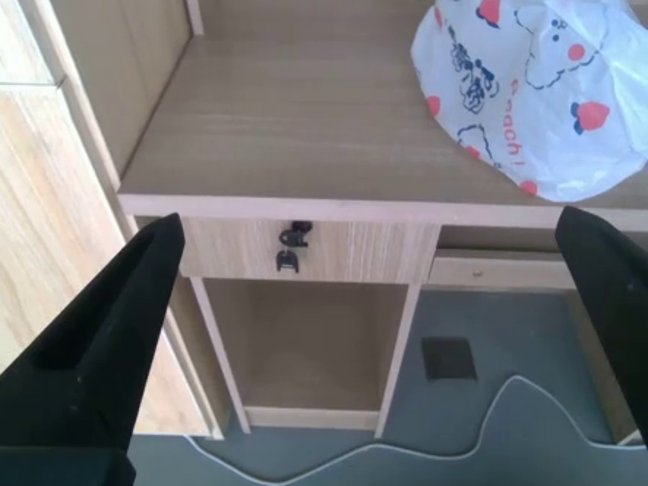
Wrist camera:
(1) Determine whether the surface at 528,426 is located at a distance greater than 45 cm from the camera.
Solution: Yes
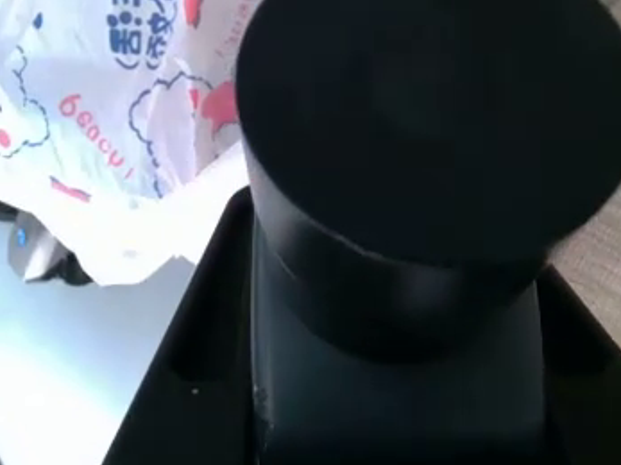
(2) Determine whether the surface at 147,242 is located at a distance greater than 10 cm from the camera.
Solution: Yes
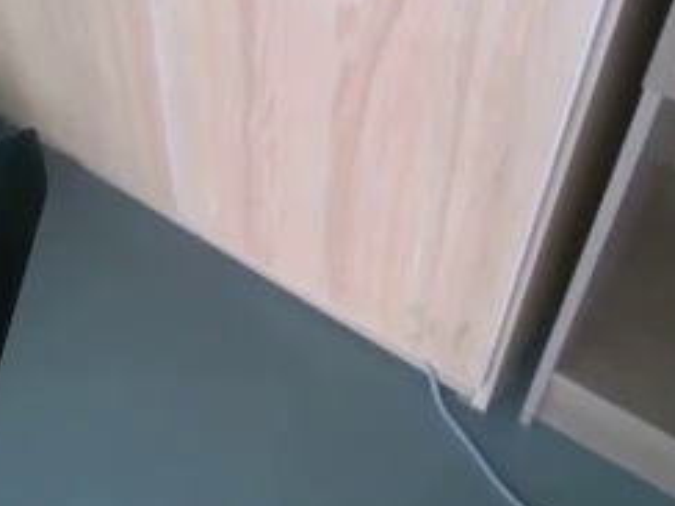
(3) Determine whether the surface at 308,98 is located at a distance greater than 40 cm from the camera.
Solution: Yes
